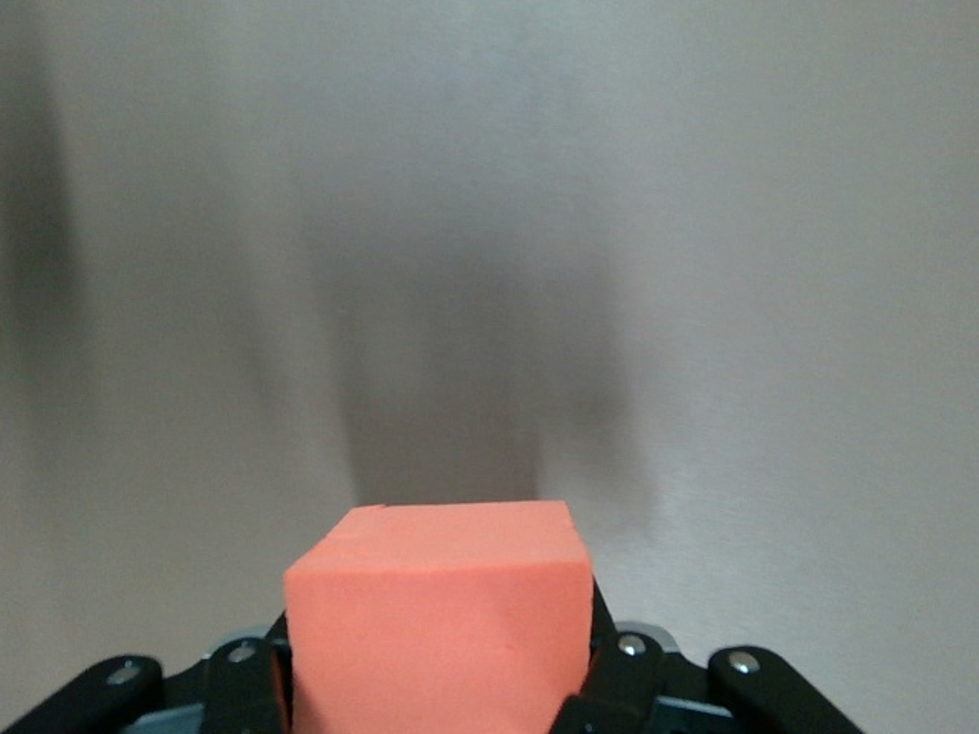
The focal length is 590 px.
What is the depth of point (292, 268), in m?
0.24
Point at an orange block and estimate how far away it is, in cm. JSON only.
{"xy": [439, 618], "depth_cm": 11.4}
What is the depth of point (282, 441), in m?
0.23
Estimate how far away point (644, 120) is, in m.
0.22
